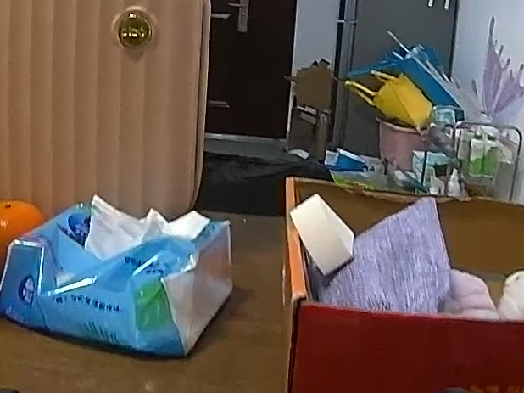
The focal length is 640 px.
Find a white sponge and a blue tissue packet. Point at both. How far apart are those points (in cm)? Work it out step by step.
White sponge: at (321, 237), depth: about 36.4 cm
Blue tissue packet: at (118, 275), depth: about 36.8 cm
Difference in the image plane: about 12.0 cm
Depth difference = 36.8 - 36.4 = 0.4 cm
Total distance = sqrt(difference in the image plane^2 + depth difference^2) = sqrt(12.0^2 + 0.4^2) = 12.0 cm
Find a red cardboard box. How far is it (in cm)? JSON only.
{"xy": [508, 360], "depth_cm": 28.0}
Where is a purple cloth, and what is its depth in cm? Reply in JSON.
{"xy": [393, 262], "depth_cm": 35.0}
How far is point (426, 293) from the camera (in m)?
0.327
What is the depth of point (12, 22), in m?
0.444
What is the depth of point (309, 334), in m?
0.283
